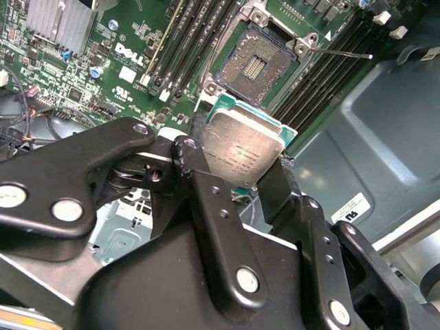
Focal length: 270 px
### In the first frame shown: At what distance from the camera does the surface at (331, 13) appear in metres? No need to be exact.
0.22

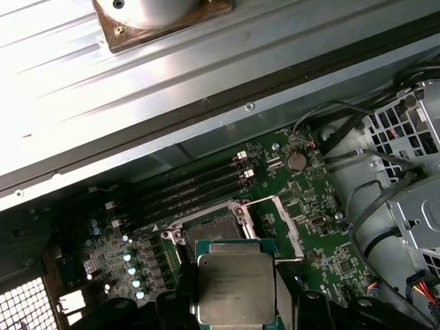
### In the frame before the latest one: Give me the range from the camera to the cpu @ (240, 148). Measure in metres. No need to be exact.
0.15

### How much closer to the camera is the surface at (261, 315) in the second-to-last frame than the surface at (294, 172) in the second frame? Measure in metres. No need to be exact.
0.24

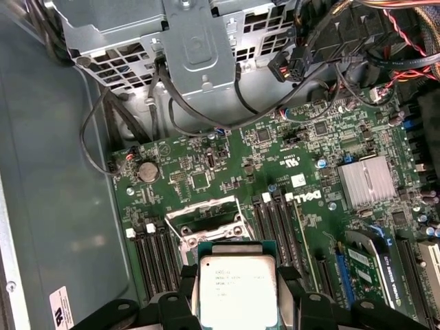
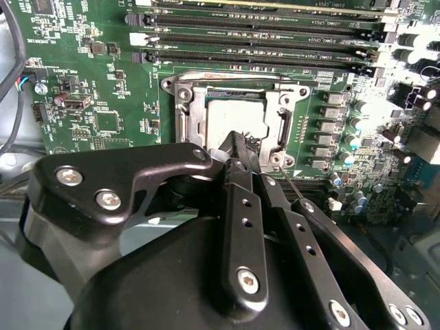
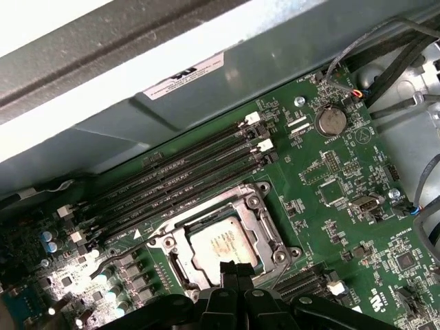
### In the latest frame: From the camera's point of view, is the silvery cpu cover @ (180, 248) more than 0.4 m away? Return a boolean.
False

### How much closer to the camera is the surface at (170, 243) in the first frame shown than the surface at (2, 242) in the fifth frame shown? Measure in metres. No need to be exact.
0.14

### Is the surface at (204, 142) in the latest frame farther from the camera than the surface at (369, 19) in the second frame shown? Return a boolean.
False

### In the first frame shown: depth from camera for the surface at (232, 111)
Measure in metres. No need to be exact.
0.14

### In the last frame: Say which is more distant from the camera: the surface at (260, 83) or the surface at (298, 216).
surface at (298, 216)

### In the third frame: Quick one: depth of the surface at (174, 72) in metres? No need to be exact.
0.20

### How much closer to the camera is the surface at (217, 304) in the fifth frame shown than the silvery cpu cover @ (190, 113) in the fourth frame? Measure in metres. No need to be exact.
0.09

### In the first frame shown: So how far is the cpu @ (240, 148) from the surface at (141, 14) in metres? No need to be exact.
0.16

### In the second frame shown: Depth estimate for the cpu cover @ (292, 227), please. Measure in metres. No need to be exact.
0.29

